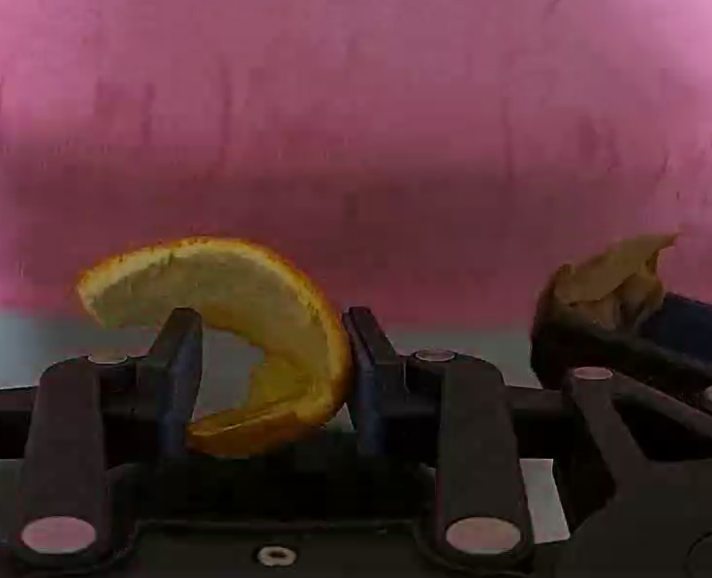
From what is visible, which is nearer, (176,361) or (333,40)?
(176,361)

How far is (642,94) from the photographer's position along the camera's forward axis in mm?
225

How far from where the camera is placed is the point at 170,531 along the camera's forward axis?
0.215ft

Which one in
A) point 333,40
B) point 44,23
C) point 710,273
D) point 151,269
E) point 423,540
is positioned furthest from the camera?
point 710,273

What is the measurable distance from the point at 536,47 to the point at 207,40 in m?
0.109

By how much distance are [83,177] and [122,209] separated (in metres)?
0.013

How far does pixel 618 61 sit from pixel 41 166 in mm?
192

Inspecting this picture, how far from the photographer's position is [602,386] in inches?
3.88

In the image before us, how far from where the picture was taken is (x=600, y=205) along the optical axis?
8.71 inches

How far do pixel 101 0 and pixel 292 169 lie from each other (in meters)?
0.078

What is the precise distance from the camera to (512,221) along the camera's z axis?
218 mm

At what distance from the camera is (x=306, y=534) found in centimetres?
6.7

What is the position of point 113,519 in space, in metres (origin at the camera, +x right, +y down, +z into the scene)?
(-0.023, 0.023, 0.066)

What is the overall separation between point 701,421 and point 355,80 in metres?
0.139

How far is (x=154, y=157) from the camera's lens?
0.578 feet

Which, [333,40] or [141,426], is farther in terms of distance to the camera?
[333,40]

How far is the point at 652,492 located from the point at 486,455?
20 millimetres

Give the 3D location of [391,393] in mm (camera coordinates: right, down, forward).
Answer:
(6, 16, 109)

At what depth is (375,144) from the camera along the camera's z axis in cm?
19.0

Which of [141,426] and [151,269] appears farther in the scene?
[151,269]

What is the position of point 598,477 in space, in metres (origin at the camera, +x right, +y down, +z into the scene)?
(0.028, 0.023, 0.080)

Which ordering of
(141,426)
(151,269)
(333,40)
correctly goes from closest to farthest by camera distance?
1. (141,426)
2. (151,269)
3. (333,40)

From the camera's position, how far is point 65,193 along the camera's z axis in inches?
6.95
